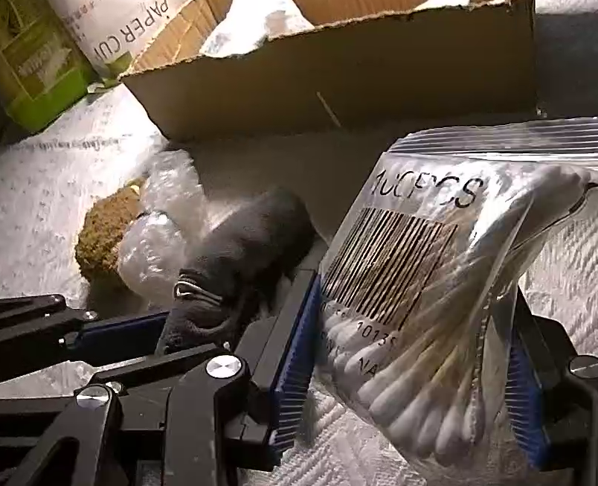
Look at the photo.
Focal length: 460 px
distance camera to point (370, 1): 292 millimetres
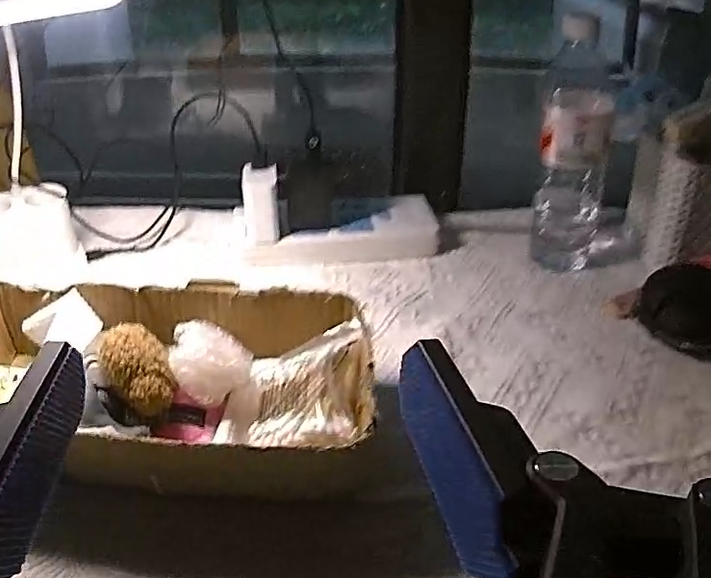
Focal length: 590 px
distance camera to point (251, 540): 305 millimetres
